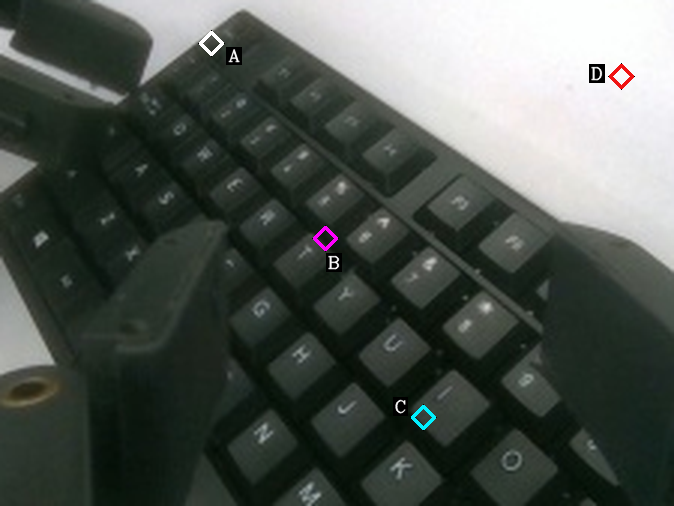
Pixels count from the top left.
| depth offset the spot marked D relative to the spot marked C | 7 centimeters |
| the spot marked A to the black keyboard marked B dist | 11 centimeters |
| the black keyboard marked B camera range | 19 centimeters |
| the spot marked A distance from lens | 25 centimeters |
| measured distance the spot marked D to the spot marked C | 14 centimeters |
